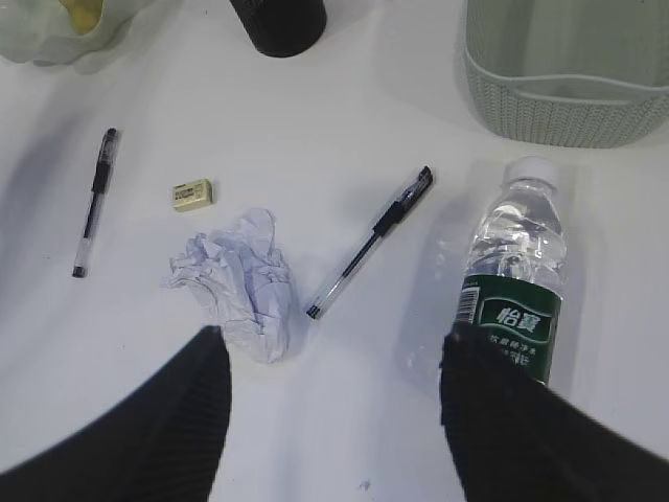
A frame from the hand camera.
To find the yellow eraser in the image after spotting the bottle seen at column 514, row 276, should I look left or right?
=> left
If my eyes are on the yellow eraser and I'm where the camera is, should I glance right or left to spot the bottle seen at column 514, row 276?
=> right
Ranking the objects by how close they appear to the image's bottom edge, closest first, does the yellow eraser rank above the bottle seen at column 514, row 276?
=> no
